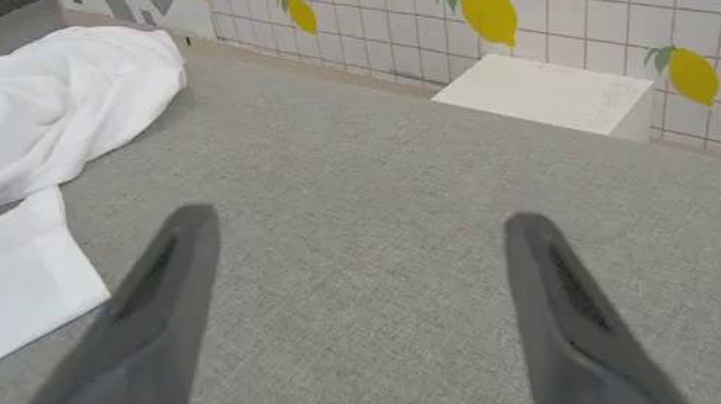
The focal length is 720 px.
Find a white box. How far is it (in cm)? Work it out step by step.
Pixel: (584, 101)
Opposite edges: (458, 77), (649, 112)
Size in pixels = √((649 - 458)² + (112 - 77)²) = 194 px
Physical size ≈ 23.0 cm
Distance = focal length · physical size / size in pixels = 720 · 23.0 / 194 = 85.4 cm
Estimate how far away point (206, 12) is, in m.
1.315
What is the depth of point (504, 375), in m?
0.226
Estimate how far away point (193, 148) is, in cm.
40.0
